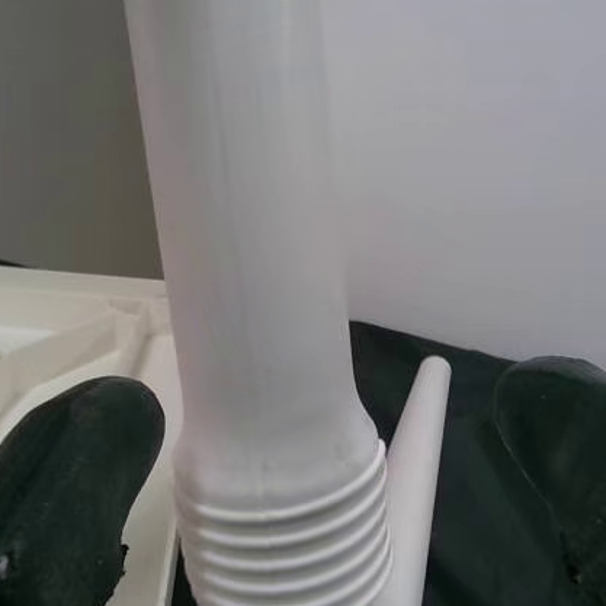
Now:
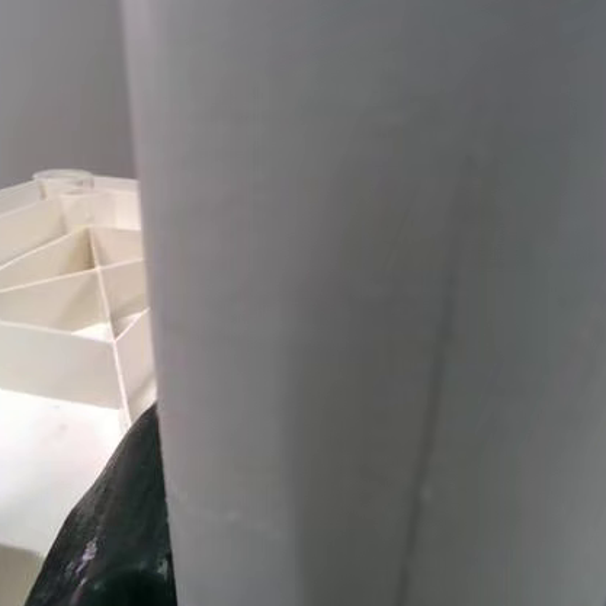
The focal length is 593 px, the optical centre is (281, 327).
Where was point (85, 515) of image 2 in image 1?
on the gripper
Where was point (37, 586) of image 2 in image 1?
on the gripper
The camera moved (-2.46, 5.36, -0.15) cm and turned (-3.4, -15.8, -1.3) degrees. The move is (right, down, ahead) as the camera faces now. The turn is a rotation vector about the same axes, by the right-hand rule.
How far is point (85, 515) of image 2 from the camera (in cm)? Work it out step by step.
Match in image 1: it moves with the camera, so can't triangulate
Estimated depth ≈ 6.4 cm
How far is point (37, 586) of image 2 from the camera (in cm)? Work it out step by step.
Match in image 1: it moves with the camera, so can't triangulate
Estimated depth ≈ 5.9 cm
